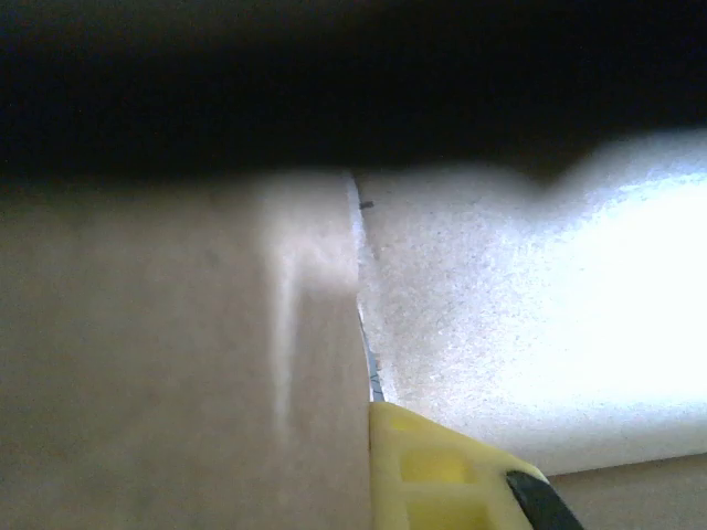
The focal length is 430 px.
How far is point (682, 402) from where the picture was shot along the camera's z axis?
135 mm

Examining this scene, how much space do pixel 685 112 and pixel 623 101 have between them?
0.061 ft

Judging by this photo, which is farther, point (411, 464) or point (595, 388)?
point (595, 388)

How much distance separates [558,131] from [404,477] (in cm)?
11.2

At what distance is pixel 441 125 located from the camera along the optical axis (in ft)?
0.427

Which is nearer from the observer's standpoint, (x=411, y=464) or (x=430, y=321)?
(x=411, y=464)

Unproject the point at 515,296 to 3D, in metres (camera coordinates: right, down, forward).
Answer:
(0.049, 0.010, 0.134)

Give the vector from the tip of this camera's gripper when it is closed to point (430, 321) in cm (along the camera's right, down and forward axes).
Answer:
(2.1, -1.7, 4.2)

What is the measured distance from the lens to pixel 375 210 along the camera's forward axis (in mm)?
132

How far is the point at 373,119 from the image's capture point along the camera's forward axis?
13.0 centimetres

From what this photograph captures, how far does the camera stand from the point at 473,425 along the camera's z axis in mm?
138

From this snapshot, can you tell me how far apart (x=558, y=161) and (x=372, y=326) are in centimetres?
7.6

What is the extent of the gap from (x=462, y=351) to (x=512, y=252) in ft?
0.114

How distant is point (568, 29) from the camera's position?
0.415 ft

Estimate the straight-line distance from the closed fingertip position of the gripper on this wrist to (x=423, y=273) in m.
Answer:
0.055

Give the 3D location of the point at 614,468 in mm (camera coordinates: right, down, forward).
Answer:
(83, 66, 138)

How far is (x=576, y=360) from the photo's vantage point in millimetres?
135

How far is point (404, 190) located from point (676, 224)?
0.275 feet

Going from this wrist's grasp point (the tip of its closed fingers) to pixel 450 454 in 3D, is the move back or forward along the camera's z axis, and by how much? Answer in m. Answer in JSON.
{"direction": "back", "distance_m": 0.023}

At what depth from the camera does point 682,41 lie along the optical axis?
0.126 metres

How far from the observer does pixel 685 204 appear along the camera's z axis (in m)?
0.130

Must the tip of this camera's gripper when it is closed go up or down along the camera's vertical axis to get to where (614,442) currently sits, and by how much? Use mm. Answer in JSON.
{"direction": "down", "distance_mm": 22}

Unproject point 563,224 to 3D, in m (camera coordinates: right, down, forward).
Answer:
(0.064, -0.013, 0.132)

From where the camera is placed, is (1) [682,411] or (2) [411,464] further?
(1) [682,411]

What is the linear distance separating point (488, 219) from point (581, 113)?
42mm
